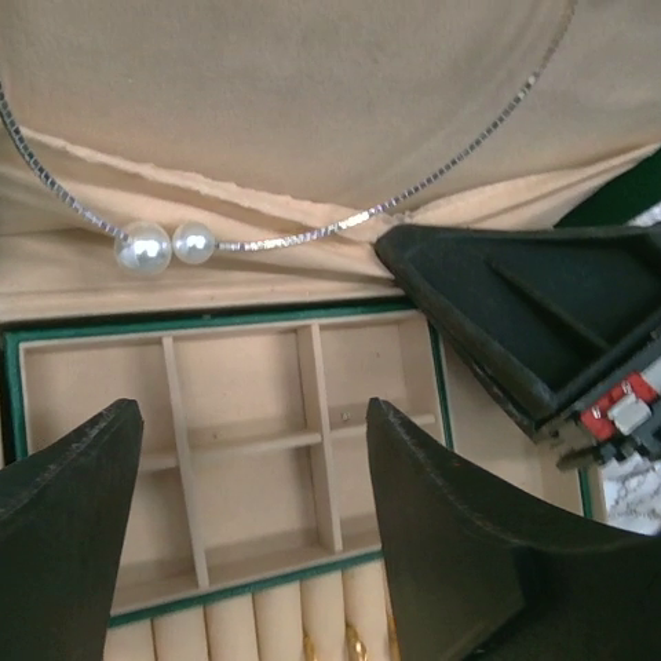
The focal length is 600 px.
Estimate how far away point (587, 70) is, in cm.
15.6
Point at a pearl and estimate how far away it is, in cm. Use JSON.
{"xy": [143, 251], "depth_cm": 15.6}
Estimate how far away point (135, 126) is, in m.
0.133
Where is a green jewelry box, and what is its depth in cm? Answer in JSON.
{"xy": [252, 378], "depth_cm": 21.3}
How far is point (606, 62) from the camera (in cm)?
15.7
